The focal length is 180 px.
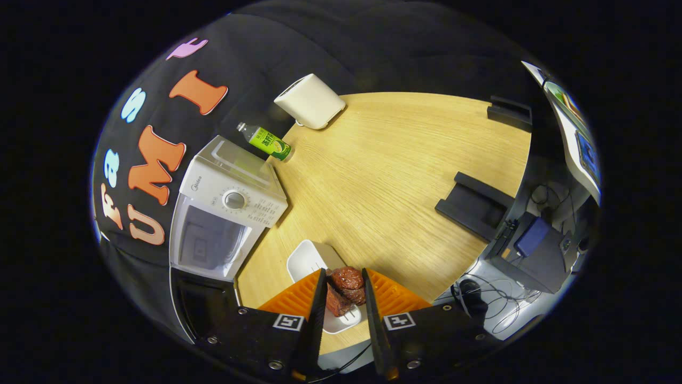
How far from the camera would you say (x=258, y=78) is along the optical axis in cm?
49.3

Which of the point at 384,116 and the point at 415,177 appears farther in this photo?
the point at 384,116

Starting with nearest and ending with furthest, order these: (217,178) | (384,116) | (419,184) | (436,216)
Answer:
(436,216)
(419,184)
(217,178)
(384,116)

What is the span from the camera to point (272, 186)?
0.361 m

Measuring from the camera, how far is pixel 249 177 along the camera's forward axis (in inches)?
12.36

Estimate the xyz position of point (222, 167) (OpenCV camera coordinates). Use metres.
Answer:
(-0.216, -0.053, 0.252)

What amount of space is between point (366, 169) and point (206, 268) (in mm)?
560

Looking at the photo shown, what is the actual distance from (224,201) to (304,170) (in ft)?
0.695

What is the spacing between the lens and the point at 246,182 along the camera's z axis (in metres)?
0.291

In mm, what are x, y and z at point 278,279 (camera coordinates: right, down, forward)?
(-135, 214, 305)

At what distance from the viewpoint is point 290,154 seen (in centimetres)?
49.0

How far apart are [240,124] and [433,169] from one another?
19.07 inches

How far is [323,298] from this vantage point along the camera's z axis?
96 mm

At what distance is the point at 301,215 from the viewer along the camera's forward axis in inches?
13.59

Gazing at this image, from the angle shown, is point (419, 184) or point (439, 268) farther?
point (419, 184)

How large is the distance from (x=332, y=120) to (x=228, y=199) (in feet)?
1.157

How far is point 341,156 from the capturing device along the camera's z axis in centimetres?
34.7
